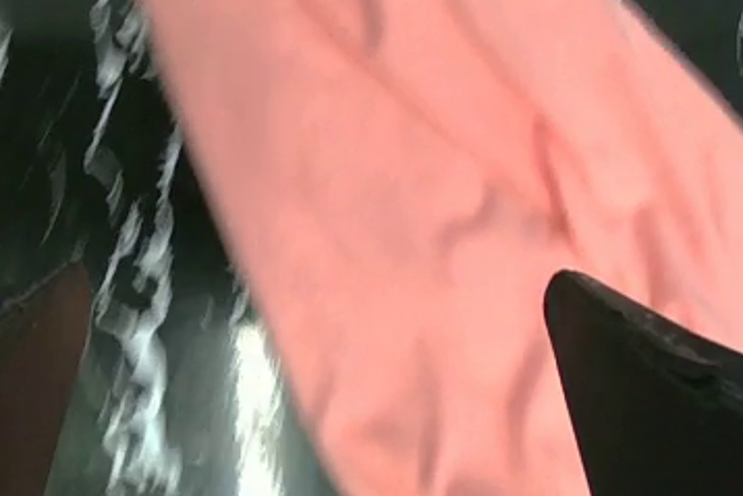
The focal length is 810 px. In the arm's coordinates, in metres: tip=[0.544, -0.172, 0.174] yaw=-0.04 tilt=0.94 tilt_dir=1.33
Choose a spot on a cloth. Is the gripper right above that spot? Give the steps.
Cloth: pixel (432, 119)
Where the gripper would land: (206, 253)
Error right in the image ≈ 0.088 m
Error up in the image ≈ 0.054 m
Image right, in the arm's axes = (cos(yaw), sin(yaw)) = (cos(-0.04), sin(-0.04)) = (0.999, -0.040)
Image up, in the arm's axes = (-sin(yaw), cos(yaw)) = (0.040, 0.999)
Move = error right × image right + error up × image up = 0.088 × (0.999, -0.040) + 0.054 × (0.040, 0.999) = (0.090, 0.050) m
Target = tip + move = (0.544, -0.172) + (0.090, 0.050) = (0.634, -0.122) m
Distance to move = √(0.090² + 0.050²) = 0.103 m
Lined up (within 0.02 m)? 0.103 ≥ 0.02, so no
